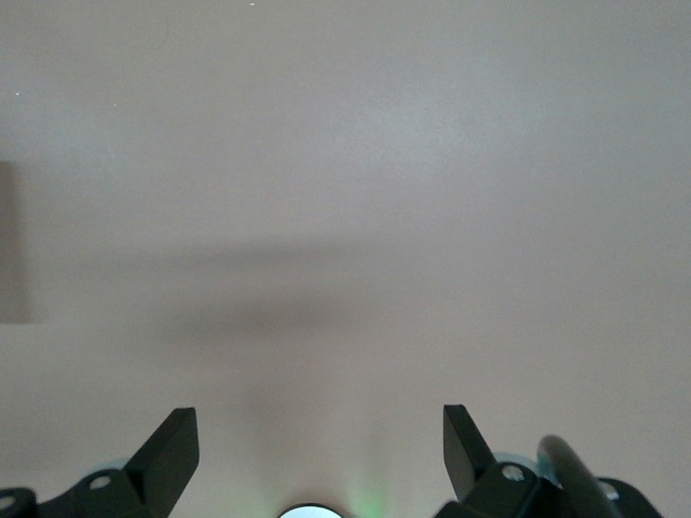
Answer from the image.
Tell me how far into the scene the spot at pixel (671, 70) sits, measured from the camera. Answer in centimeters. Roughly is fine. Reply in plain English.
=> The camera is 57 cm from the spot at pixel (671, 70).
Guess how far the spot at pixel (347, 110) is from the lens. Answer in centimeters. Roughly is fine. Reply in plain English.
=> I'd estimate 59 cm.
I want to know how far the spot at pixel (614, 79) is from the camera. Answer in centimeters. Roughly is fine. Reply in plain English.
=> Looks like 57 cm.
Distance of the spot at pixel (222, 162) from the lens (centimeters)? Roughly is fine. Reply in plain English.
=> Roughly 61 cm.
